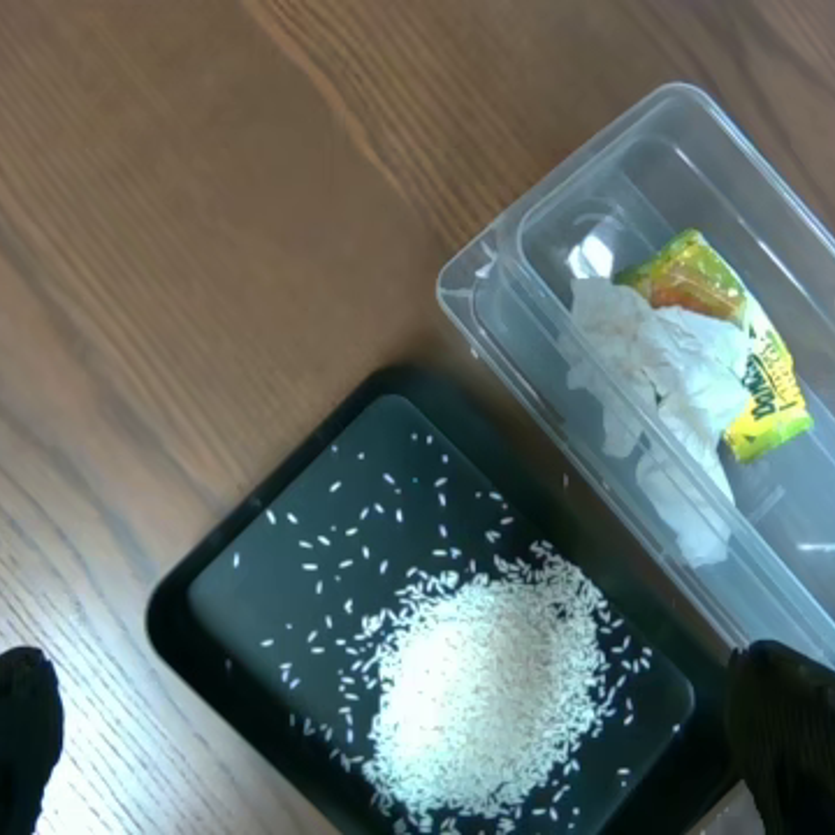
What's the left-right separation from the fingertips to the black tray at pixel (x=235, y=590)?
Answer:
7.9 cm left
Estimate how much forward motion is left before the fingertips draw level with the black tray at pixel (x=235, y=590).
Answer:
24.1 cm
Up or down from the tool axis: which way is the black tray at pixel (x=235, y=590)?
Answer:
down
